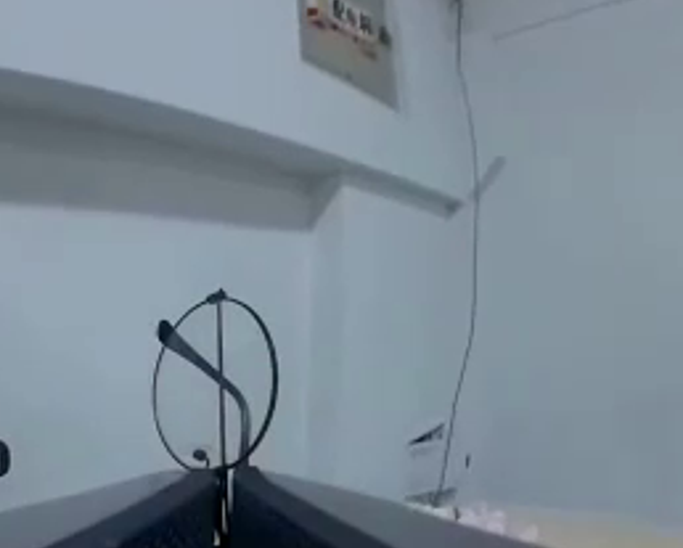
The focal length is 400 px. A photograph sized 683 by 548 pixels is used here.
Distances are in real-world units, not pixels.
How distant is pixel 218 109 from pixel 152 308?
1.322 ft

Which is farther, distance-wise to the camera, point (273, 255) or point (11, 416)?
point (273, 255)

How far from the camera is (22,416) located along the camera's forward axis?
51.2cm

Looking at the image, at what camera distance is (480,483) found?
149.8 cm

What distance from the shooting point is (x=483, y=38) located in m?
1.50

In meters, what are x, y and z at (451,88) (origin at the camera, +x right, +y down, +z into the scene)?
(0.432, -0.686, 1.466)

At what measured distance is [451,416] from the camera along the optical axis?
1440mm

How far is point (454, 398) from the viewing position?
1.51m

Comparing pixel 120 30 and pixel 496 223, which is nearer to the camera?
pixel 120 30

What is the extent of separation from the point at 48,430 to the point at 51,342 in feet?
0.52

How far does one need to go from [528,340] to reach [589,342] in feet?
0.68

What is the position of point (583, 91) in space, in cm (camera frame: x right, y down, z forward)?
(86.2, -61.6, 129.7)

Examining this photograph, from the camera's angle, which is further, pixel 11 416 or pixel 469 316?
pixel 469 316

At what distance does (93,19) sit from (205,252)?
0.50 metres

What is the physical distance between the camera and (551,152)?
1.38 metres

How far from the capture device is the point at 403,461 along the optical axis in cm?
124.8

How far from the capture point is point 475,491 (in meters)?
1.50

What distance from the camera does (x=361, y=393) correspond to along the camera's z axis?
3.502ft

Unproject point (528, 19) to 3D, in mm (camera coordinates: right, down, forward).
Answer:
(749, -944, 1389)

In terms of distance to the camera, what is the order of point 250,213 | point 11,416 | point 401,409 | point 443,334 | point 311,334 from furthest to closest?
point 443,334, point 401,409, point 311,334, point 250,213, point 11,416

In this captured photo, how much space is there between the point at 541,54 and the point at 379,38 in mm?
646

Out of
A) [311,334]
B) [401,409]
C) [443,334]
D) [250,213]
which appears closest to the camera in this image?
[250,213]

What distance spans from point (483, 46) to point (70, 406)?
1.80m
